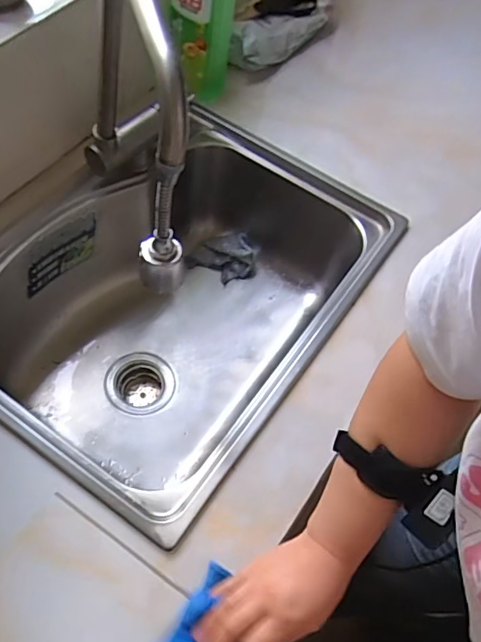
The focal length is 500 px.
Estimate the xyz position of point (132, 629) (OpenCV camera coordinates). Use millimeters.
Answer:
(-99, 283, 418)

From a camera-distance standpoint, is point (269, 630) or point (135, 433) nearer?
point (269, 630)

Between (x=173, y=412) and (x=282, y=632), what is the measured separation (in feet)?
1.406

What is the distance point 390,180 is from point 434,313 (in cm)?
52.9

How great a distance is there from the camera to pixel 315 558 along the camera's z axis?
42.0cm

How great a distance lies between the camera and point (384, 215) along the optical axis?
2.580ft

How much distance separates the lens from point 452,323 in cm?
34.5

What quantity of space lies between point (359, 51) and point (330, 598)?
97.9 cm

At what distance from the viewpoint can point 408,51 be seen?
3.584ft

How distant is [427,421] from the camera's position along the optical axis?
402mm

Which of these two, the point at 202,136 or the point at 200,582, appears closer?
the point at 200,582

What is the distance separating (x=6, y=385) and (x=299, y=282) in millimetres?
521

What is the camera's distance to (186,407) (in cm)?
79.0

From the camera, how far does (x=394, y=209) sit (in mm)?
811

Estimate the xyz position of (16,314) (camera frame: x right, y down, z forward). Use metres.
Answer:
(-0.359, -0.009, 0.778)

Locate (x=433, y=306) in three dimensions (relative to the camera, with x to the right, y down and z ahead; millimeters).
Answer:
(134, -8, 368)

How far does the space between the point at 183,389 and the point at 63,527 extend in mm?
366

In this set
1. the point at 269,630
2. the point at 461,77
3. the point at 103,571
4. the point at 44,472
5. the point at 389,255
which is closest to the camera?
the point at 269,630

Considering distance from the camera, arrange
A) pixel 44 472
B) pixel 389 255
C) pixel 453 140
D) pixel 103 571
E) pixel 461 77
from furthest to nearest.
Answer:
pixel 461 77 → pixel 453 140 → pixel 389 255 → pixel 44 472 → pixel 103 571

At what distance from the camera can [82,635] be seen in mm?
406

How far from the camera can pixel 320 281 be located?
0.872m

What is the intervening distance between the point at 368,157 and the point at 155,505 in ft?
2.101
